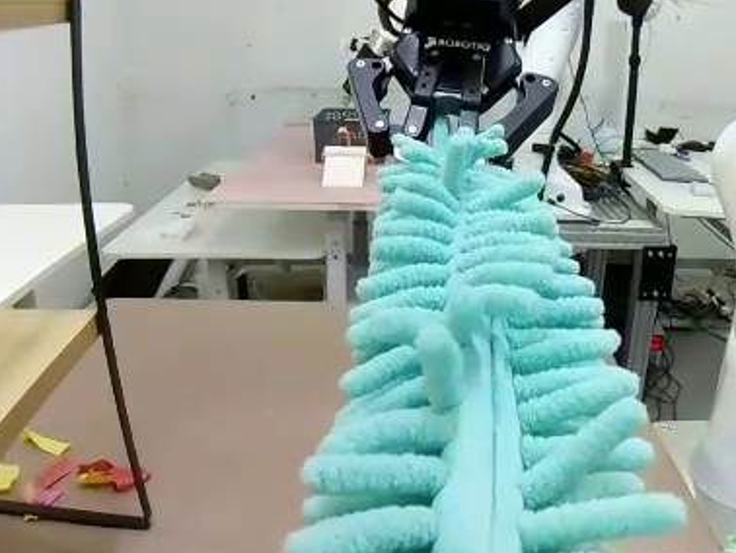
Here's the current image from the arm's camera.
What is the depth value of the point at (x=694, y=277)? (in meters) No need to be exact.
Answer:
3.3
Relative to the camera, is the point at (x=187, y=84) nearer than the point at (x=635, y=293)?
Answer:
no
Need the camera-distance difference: the point at (x=215, y=84) minus the point at (x=588, y=141). (in meters) No need to be exact.
Answer:
0.7
What's the camera depth reading for the point at (x=148, y=176)? (in meters) No need to be exact.
Answer:
3.2
Report the depth value at the point at (x=279, y=65). (in meters) No need to be exact.
Answer:
3.1
